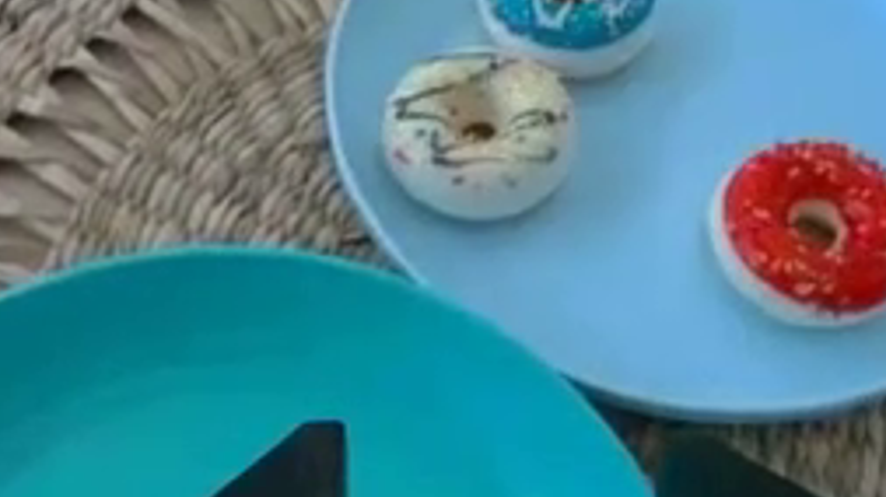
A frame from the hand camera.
> Turn the image upside down: which of the small pale sprinkled donut at (481,127) or the small red-frosted donut at (814,218) would now appear lower?
A. the small red-frosted donut B. the small pale sprinkled donut
B
> With only rightward moves allowed in the camera's view, which of the small red-frosted donut at (814,218) or the small pale sprinkled donut at (481,127) should be moved to close the gap between them?
A. the small red-frosted donut B. the small pale sprinkled donut
B
> Suppose a robot labels objects in order along a horizontal pass, and the small pale sprinkled donut at (481,127) gets an earlier label than the small red-frosted donut at (814,218). Did it start at the left or right?
A. left B. right
A
> Of two statements, 'the light-blue plate at (831,40) is left of the centre' and 'the light-blue plate at (831,40) is right of the centre', which is false, the first or the second?
A. the second B. the first
B
> If the photo were rotated 360 degrees, which side would the light-blue plate at (831,40) end up on, right or left?
A. left B. right
B
